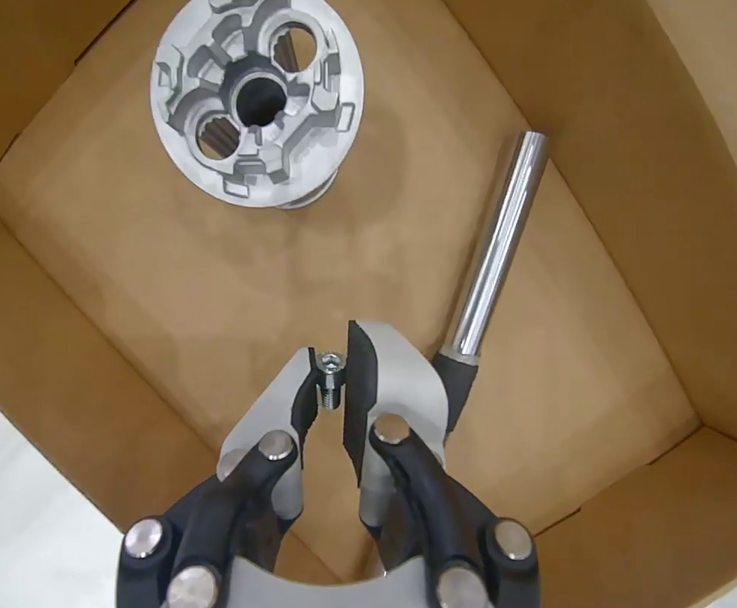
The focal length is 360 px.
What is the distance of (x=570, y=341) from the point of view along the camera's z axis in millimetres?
167

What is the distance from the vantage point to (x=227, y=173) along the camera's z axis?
3.78 inches

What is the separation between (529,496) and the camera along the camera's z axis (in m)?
0.179

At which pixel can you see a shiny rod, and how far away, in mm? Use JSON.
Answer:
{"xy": [497, 243], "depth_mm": 147}

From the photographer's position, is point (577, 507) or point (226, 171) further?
point (577, 507)

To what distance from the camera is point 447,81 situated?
0.147m

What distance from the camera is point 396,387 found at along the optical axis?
95mm

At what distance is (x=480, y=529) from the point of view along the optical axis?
6.8 cm

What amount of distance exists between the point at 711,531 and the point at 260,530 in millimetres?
184

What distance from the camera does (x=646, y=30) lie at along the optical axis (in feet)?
0.291

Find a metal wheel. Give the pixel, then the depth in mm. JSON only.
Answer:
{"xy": [255, 122], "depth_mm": 100}

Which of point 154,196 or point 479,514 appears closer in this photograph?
point 479,514

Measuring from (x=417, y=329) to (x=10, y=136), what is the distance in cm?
19.3

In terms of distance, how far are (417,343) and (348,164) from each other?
0.083m

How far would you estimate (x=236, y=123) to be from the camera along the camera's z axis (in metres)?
0.096

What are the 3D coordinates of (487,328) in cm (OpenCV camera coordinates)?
(5.0, 1.2, 15.5)

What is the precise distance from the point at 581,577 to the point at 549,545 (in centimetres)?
2.0

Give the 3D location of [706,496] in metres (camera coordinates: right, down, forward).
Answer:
(0.149, 0.085, 0.152)

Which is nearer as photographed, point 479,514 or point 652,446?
point 479,514

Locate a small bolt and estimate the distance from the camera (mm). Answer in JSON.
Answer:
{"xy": [330, 379], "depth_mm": 112}
